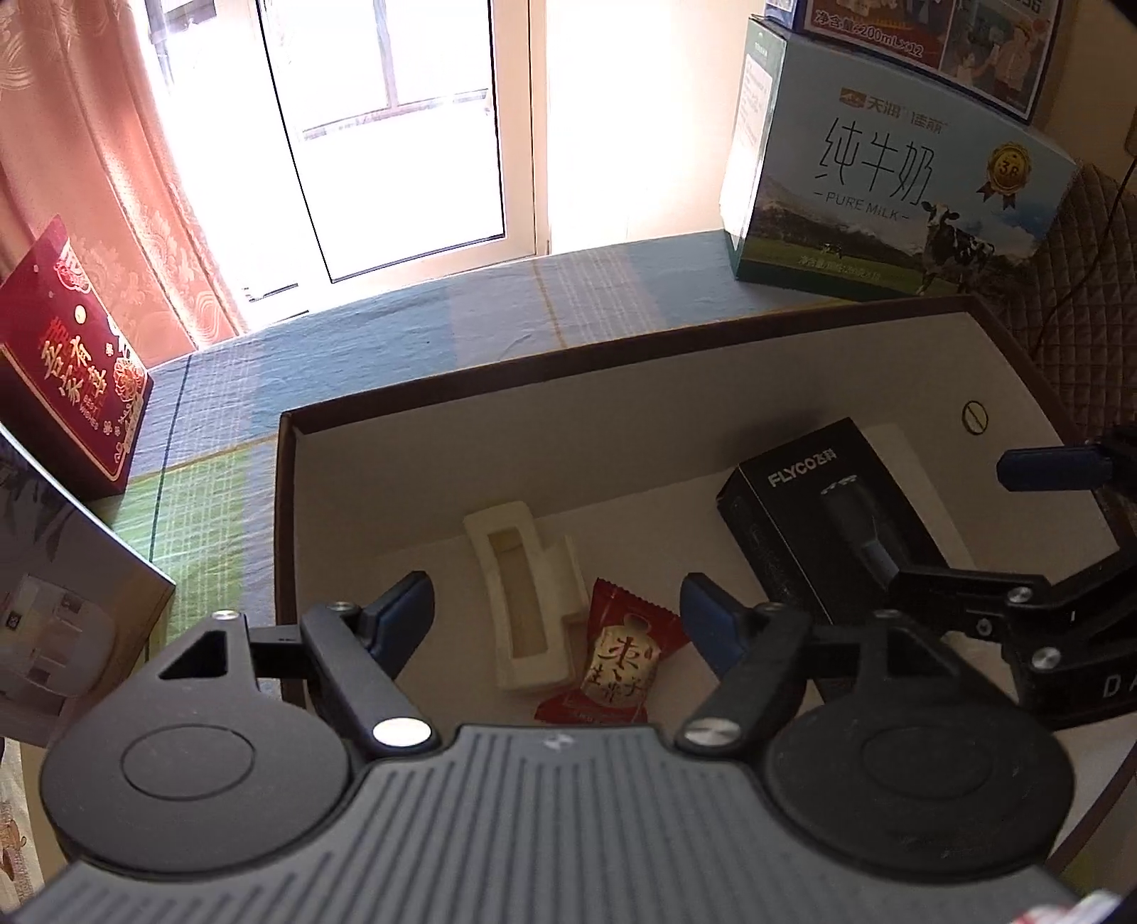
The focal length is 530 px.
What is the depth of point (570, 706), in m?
0.205
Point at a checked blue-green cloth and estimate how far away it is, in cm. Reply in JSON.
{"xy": [212, 397], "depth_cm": 32.3}
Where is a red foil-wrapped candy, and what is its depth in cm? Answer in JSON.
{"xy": [614, 664], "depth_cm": 20.6}
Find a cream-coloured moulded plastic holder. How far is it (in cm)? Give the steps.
Pixel: (522, 605)
Edge pixels: (490, 603), (583, 583)
Apparent size = √((583 - 490)² + (603 - 583)²) = 95 px
Actual size ≈ 4.1 cm
Distance from the camera = focal length × actual size / apparent size = 530 × 4.1 / 95 = 22.9 cm
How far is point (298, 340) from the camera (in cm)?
35.3
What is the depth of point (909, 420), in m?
0.293
